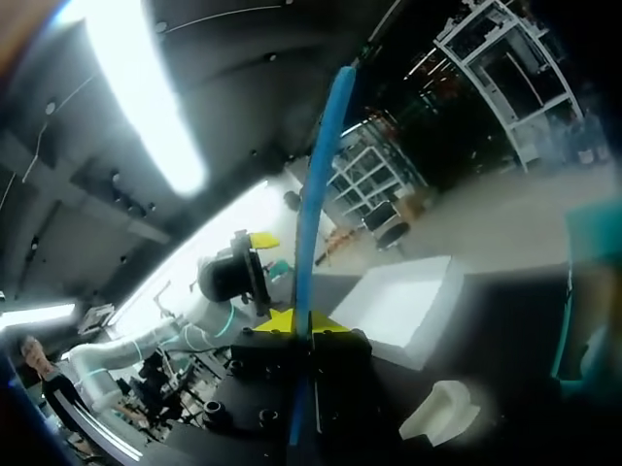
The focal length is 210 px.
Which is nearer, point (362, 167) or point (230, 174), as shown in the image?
point (362, 167)

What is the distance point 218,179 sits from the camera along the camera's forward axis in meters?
4.386

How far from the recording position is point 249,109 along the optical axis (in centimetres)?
288.6

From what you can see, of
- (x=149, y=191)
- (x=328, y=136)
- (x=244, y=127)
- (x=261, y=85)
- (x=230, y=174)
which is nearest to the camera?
(x=328, y=136)

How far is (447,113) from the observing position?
8.620 ft

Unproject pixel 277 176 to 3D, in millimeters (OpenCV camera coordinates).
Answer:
(-710, -1557, 5183)

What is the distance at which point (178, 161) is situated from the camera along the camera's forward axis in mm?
1686

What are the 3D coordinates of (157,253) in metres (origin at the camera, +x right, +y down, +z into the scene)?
(-3.596, 0.444, 4.096)

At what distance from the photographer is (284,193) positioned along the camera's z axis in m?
5.117

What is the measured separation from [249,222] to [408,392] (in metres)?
4.788

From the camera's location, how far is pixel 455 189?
8.689ft

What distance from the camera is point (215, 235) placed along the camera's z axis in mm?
4529

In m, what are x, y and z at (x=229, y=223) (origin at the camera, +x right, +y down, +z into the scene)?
(-1.776, -0.285, 4.658)

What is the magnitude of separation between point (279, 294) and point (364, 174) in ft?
10.212

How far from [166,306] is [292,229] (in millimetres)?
3551

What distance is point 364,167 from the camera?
12.847 ft

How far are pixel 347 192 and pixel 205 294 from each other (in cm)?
484.2

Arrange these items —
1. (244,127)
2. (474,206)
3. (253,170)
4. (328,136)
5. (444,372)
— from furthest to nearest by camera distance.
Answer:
(253,170) → (244,127) → (474,206) → (444,372) → (328,136)

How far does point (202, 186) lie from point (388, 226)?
4.029 meters

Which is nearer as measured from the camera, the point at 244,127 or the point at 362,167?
the point at 244,127

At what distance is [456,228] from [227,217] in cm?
454.5

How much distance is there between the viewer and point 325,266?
472.8 cm

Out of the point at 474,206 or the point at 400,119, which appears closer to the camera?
the point at 474,206
